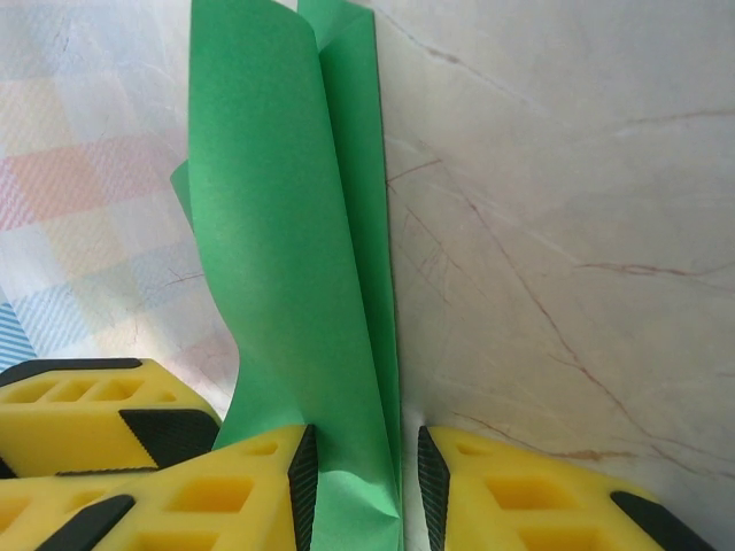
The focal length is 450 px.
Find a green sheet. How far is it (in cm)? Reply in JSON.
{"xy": [279, 188], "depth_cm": 6.8}
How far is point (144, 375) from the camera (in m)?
0.12
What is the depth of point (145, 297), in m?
0.18
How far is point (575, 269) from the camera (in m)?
0.06
